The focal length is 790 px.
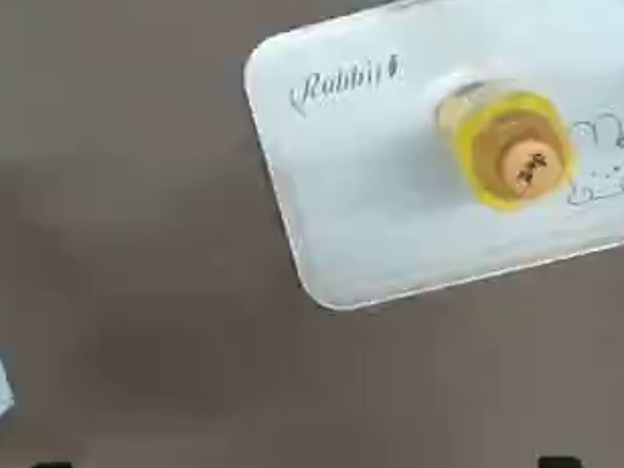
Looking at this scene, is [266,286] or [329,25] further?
[266,286]

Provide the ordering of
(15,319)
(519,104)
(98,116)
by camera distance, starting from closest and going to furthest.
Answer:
(519,104) < (98,116) < (15,319)

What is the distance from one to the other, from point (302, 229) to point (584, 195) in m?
0.22

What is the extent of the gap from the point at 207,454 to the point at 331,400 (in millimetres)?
118

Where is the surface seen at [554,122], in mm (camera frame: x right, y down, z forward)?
(128, -59, 404)

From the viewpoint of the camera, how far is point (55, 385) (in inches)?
26.75

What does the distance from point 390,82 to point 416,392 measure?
251mm

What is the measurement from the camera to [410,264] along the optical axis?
2.023 feet

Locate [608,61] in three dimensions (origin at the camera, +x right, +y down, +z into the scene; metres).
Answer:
(0.220, -0.127, 0.562)

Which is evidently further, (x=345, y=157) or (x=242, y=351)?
(x=242, y=351)

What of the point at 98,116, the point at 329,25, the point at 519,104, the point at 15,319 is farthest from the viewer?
the point at 15,319

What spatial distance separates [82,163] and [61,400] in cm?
20.5

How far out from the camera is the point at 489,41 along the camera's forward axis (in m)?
0.57

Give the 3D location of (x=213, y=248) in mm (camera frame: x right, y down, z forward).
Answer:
(-77, 11, 634)

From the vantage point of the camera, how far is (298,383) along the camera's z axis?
25.71 inches

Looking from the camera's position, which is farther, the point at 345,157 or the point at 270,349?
the point at 270,349

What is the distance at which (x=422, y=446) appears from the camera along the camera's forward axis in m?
0.65

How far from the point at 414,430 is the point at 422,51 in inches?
12.08

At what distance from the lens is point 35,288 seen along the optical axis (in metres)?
0.66

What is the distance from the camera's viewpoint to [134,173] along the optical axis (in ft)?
2.06

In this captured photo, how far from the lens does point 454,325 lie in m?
0.63

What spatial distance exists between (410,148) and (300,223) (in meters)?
0.10

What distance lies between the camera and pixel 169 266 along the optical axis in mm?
642
